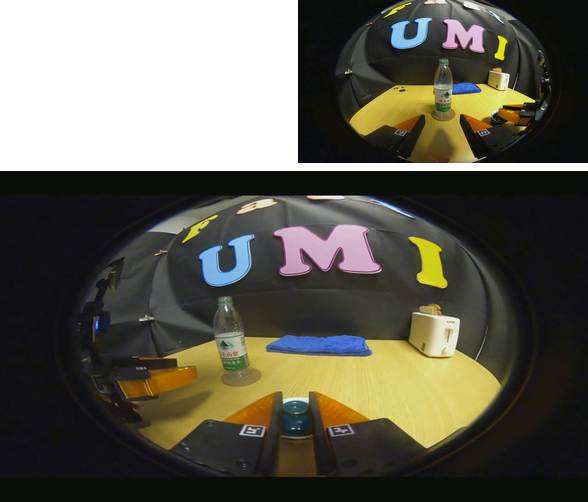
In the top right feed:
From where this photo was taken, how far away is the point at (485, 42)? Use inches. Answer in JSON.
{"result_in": 18.5}
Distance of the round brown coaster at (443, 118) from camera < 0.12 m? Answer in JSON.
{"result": false}
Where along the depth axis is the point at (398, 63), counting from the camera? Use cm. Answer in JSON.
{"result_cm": 46.0}
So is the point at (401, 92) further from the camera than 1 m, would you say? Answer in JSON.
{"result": false}
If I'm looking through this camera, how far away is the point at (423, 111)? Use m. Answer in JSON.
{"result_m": 0.292}
